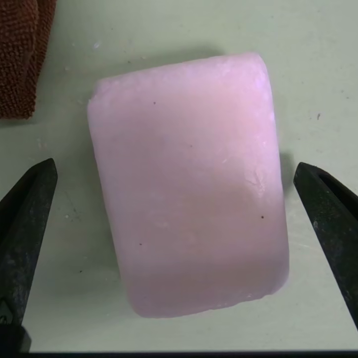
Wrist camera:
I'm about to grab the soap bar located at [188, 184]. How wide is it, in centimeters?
Somewhere near 5.9 cm.
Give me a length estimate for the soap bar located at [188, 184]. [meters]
close to 0.084 m
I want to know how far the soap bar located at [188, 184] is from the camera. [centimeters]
Maybe 10.3 cm.
